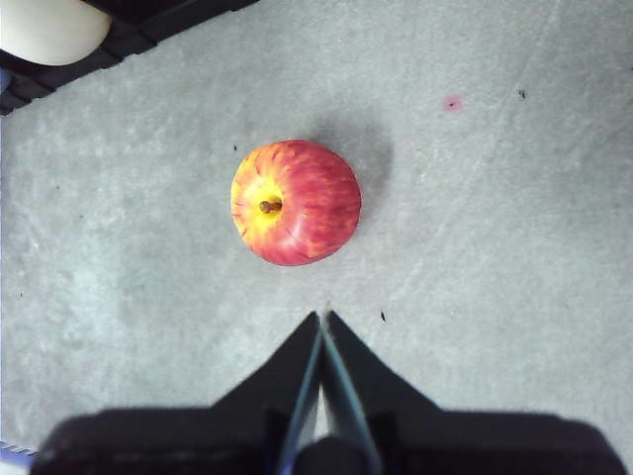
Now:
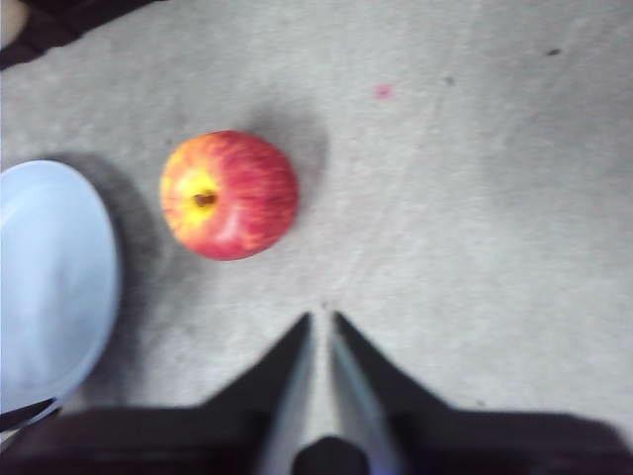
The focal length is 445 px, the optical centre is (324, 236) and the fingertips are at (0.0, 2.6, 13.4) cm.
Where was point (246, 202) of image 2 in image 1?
[310, 211]
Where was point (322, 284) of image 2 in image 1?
[380, 294]
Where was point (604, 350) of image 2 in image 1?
out of view
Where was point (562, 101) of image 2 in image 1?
out of view
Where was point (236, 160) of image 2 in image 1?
[303, 170]
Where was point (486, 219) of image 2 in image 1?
[556, 238]
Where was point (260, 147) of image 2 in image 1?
[326, 157]
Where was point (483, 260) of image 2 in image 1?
[552, 281]
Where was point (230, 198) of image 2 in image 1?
[296, 206]
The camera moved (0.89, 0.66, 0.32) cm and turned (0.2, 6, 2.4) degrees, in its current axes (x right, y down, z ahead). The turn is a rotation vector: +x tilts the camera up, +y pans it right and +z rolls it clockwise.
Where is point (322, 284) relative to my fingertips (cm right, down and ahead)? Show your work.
Same point in image 1: (380, 294)
Lens distortion: small
Without the rotation = (380, 294) rotated by (-0.2, -6, -2.4) degrees = (336, 294)
Parallax in x = 336 - 322 = 14 px
Pixels from centre = 336 - 324 = 12 px
Depth = (focal length · move right - pixels from centre · move ahead) / parallax = (445 · 0.89 - 12 · 0.32) / 14 = (396.05 - 3.84) / 14 = 392.21 / 14 = 28.0 cm
Right of the camera = (x - centre x) · depth / focal length = (322 - 324) · 28.0 / 445 = -0.1 cm
Down from the camera = (y - centre y) · depth / focal length = (284 - 236) · 28.0 / 445 = 3.0 cm
From the fingertips = (right, down, depth) - fingertips = (-0.1, 3.0, 28.0) - (0.0, 2.6, 13.4) = (-0.1, 0.4, 14.6) cm
Between the fingers? no
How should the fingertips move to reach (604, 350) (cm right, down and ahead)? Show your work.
Same point in image 1: out of view, so can't triangulate
Estimated depth ≈ 22.7 cm
Right of the camera = (x - centre x) · depth / focal length = (604 - 324) · 22.7 / 445 = 14.3 cm
Down from the camera = (y - centre y) · depth / focal length = (350 - 236) · 22.7 / 445 = 5.8 cm
From the fingertips = (right, down, depth) - fingertips = (14.3, 5.8, 22.7) - (0.0, 2.6, 13.4) = (14.3, 3.2, 9.3) cm
Between the fingers? no
